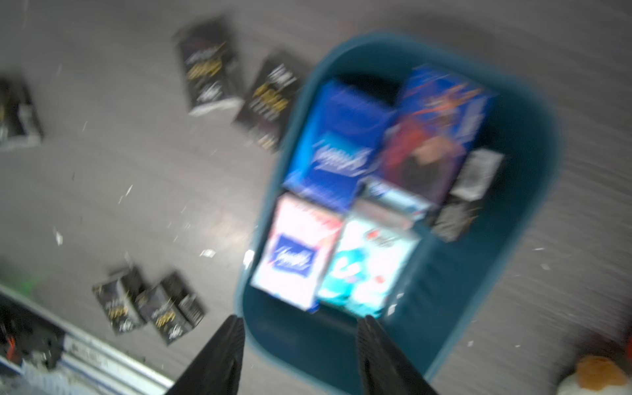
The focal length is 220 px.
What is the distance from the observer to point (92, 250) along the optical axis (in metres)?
0.284

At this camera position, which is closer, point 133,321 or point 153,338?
point 133,321

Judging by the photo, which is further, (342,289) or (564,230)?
(564,230)

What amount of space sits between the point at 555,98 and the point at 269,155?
0.805 ft

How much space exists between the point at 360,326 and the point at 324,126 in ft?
0.374

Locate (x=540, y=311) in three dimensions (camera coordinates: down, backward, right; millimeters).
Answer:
(100, -210, 224)

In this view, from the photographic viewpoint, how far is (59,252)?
0.293 metres

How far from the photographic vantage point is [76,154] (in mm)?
261

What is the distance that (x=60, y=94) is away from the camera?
25.0 centimetres

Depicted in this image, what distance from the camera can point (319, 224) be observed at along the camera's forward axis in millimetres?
166

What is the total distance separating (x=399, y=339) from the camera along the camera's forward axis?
209 mm

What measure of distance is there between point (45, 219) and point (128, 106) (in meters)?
0.194

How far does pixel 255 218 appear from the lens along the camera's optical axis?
240mm

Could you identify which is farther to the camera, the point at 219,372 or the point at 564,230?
the point at 564,230

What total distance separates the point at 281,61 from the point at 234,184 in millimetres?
122

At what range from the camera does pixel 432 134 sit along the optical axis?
0.142 m

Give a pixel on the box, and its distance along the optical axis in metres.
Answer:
(513, 205), 0.149 metres

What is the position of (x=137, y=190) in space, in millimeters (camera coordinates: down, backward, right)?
(-10, -256, -195)
